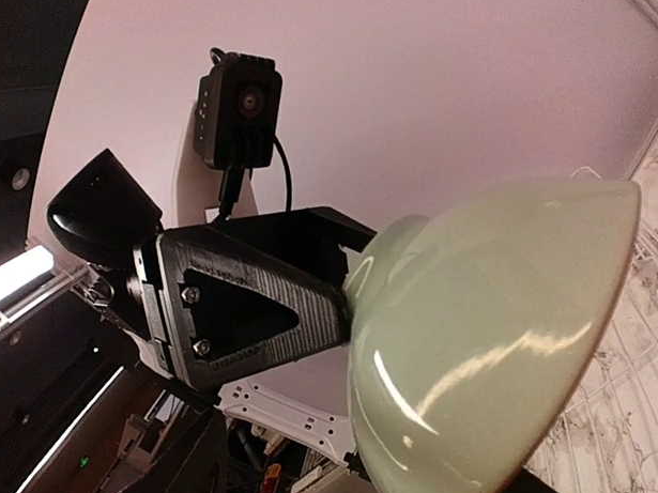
depth reading for the spot at x=557, y=312:
0.062 m
range to the spot at x=102, y=434:
3.234 m
lens-to-spot at x=275, y=248 distance:
0.185 m
depth reading for the spot at x=339, y=295:
0.110 m
the spot at x=39, y=429 z-depth:
2.689 m
the spot at x=161, y=105 depth estimate:
0.528 m
the spot at x=65, y=308 observed depth:
3.173 m
